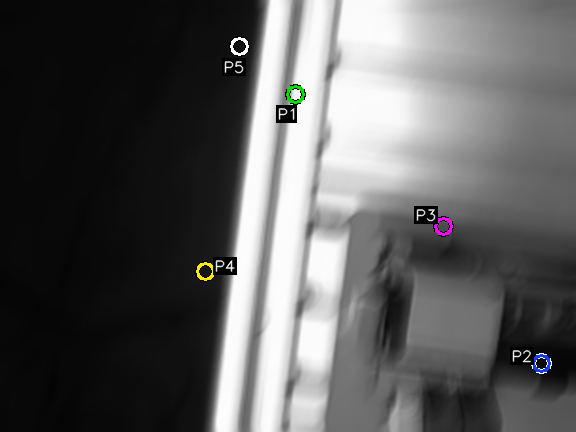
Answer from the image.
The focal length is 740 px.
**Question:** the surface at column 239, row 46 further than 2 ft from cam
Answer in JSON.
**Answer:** {"result": true}

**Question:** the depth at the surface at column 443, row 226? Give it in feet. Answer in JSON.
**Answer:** {"result_ft": 1.2}

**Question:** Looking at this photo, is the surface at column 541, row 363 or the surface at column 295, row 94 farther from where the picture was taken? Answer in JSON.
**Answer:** {"result": "surface at column 295, row 94"}

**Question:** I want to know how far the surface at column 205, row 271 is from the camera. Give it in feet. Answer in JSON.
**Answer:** {"result_ft": 4.1}

